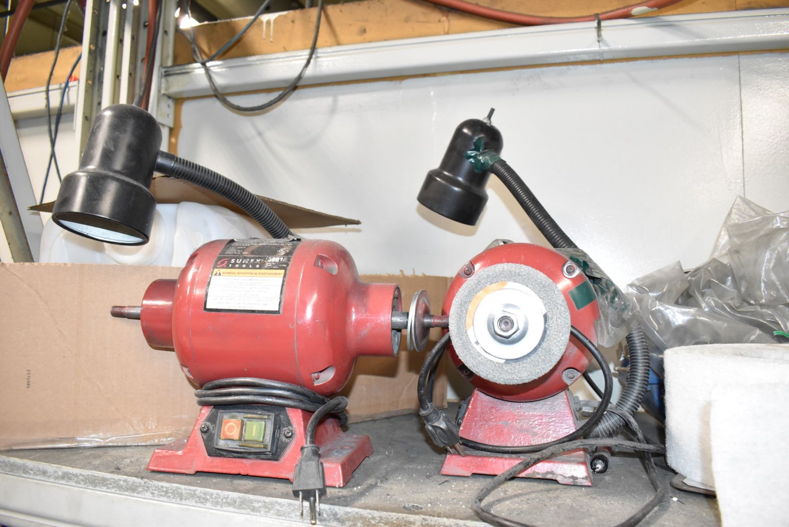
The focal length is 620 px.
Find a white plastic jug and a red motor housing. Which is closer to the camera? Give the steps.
White plastic jug: pixel (161, 242), depth: about 89.3 cm
Red motor housing: pixel (271, 312), depth: about 65.4 cm
Comparison: 65.4 < 89.3
Closer: red motor housing
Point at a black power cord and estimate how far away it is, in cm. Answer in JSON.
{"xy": [483, 447], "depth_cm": 69.2}
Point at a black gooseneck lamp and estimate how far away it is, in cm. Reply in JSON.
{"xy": [128, 182], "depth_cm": 69.9}
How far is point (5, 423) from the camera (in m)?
0.76
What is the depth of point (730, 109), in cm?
104.5
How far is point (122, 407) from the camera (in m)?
0.78
